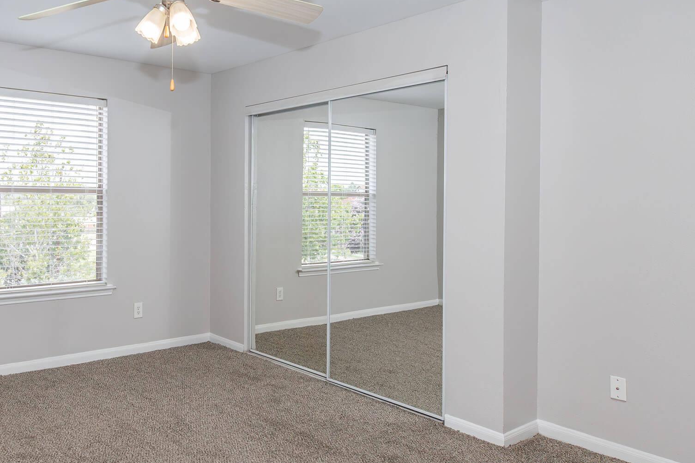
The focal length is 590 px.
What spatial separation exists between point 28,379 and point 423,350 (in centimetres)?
270

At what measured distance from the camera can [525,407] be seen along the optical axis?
329 centimetres

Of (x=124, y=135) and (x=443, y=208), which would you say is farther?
(x=124, y=135)

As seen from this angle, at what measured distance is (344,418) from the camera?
3441 millimetres

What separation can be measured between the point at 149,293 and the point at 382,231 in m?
2.12

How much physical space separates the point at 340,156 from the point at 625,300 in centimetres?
191

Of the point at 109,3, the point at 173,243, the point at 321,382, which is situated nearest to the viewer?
the point at 109,3

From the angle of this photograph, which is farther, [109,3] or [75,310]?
[75,310]

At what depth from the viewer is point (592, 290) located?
3170 millimetres

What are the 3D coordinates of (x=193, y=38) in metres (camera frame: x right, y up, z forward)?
(-0.58, 0.73, 2.21)

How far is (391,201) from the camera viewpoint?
150 inches

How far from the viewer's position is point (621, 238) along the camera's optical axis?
10.1 feet

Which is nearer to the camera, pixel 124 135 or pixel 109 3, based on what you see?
pixel 109 3

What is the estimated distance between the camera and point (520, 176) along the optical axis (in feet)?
10.5

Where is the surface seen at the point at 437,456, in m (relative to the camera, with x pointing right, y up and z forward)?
(0.44, -1.11, 2.97)

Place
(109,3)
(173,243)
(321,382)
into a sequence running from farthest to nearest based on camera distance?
(173,243)
(321,382)
(109,3)

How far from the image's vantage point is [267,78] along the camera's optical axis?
4.55 meters

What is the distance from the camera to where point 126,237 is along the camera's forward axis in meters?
4.60

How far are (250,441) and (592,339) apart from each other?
185 centimetres

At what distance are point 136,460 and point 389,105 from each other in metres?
2.46

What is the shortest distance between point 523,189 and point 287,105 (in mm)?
1929

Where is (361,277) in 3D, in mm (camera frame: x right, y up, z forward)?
(88, -310, 4004)

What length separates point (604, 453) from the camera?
122 inches
